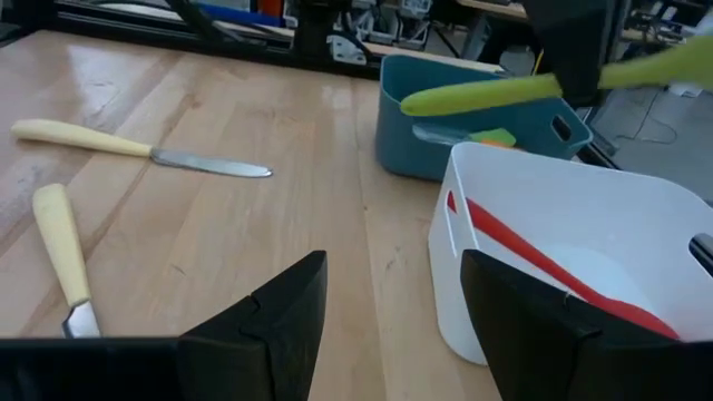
Moving the red spoon located at column 484, row 221 over to the green utensil located at column 682, row 65 requires a horizontal shift in the frame to the right.
the depth move for the red spoon located at column 484, row 221 to reach the green utensil located at column 682, row 65, relative to the camera, is closer
In image terms, the vertical direction the green utensil located at column 682, row 65 must move to reach the red spoon located at column 484, row 221 is down.
